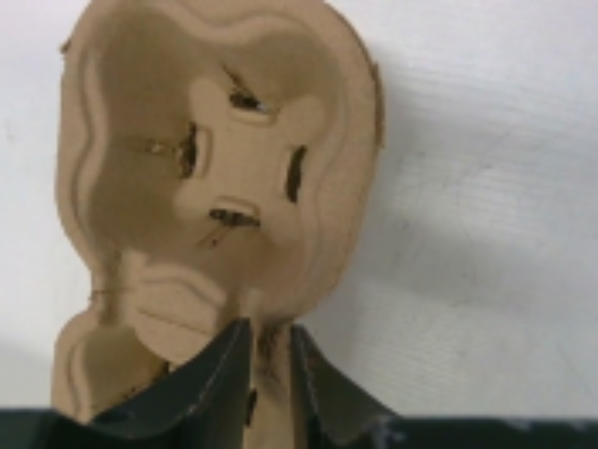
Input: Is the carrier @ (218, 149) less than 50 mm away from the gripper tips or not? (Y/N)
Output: N
